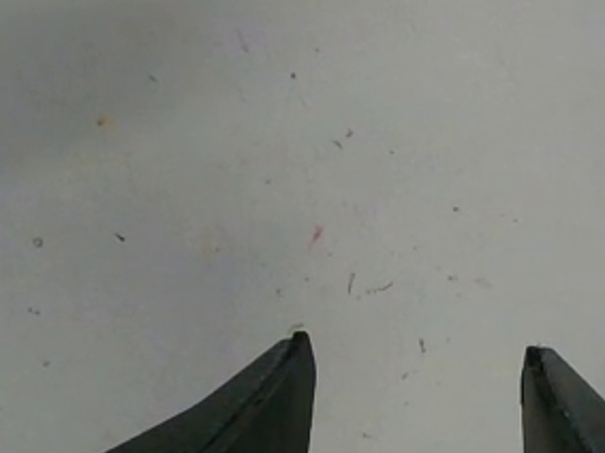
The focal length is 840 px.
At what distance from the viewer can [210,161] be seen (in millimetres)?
308

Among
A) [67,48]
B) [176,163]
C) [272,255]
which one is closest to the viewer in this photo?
[67,48]

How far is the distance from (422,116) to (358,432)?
0.138 m

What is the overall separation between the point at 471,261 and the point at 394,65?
0.325 ft

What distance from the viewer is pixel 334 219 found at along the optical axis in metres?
0.339

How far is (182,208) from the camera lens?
305 millimetres

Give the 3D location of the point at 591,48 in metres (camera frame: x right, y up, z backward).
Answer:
(0.145, 0.091, -0.408)

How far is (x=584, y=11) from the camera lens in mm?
403

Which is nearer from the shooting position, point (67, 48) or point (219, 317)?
point (67, 48)

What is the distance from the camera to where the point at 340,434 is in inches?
13.97

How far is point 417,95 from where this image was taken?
35.4 centimetres

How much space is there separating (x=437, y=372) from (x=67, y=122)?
0.638 ft

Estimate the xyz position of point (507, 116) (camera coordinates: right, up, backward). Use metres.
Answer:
(0.096, 0.052, -0.384)

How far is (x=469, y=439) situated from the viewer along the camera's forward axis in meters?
0.397

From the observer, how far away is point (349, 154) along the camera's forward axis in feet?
1.112

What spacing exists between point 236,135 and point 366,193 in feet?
0.207

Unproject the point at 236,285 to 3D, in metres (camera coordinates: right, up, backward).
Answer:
(-0.024, -0.022, -0.319)

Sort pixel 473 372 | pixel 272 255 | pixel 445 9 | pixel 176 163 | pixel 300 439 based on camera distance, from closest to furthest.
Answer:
pixel 300 439
pixel 176 163
pixel 272 255
pixel 445 9
pixel 473 372

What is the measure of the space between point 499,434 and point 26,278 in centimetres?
24.0

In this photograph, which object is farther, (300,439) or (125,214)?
(125,214)

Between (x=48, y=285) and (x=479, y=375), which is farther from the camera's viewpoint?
(x=479, y=375)

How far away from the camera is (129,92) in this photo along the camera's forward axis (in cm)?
29.0

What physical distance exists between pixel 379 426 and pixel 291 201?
0.363 feet
